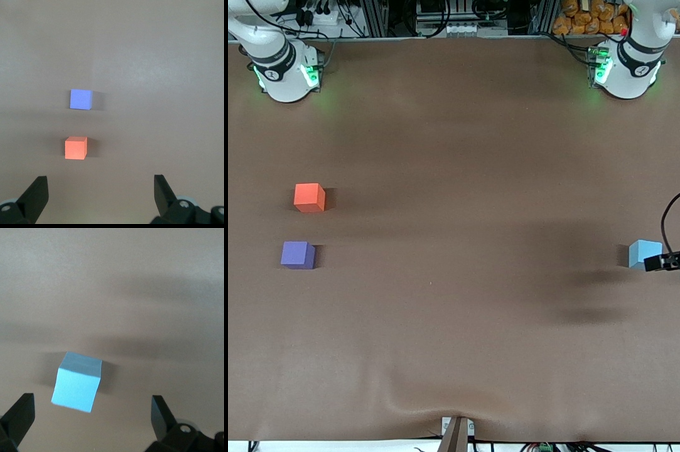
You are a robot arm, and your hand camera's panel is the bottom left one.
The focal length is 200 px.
Would you mind estimating how wide the cube seen at x=76, y=381 is? Tell me briefly.
Around 6.0 cm across.
How much distance separates the camera from the cube seen at x=76, y=381? Tell me briefly.
27.4 cm from the camera.
